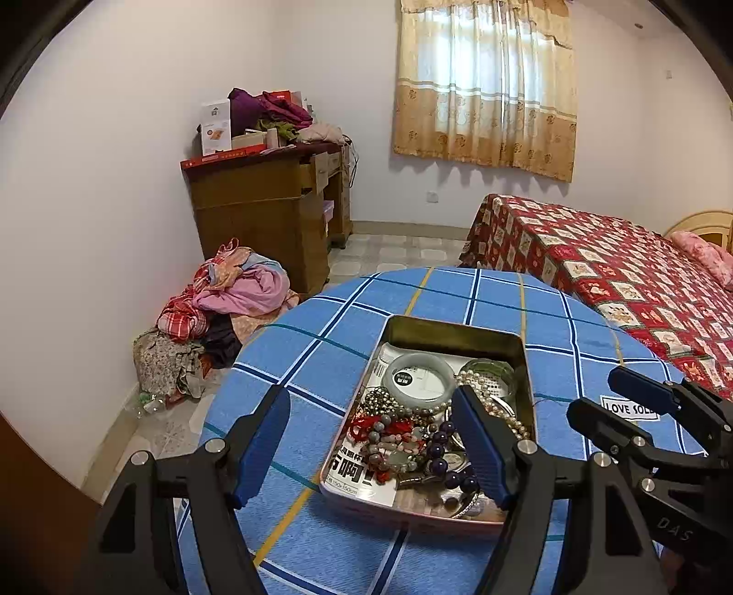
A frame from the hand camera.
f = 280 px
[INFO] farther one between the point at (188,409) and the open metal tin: The point at (188,409)
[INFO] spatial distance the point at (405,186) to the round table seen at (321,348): 2081 millimetres
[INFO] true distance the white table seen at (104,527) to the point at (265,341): Not in the image
